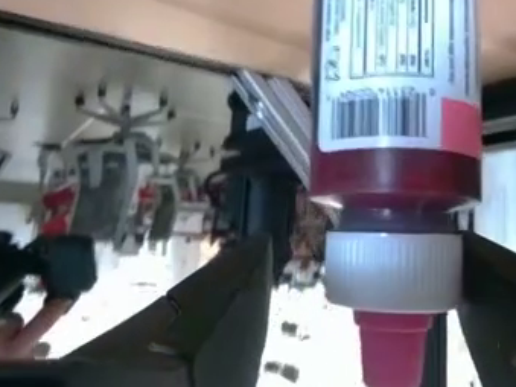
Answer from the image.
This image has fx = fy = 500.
Reading the photo left to right like a line of English text, do you come to the pink nozzle @ (388, 358) after or before the photo's centre?

After.

If you index the photo as a matrix with rows counted from the top, does the pink nozzle @ (388, 358) sit in a later row than the red-labelled bottle @ (391, 84)?

Yes.

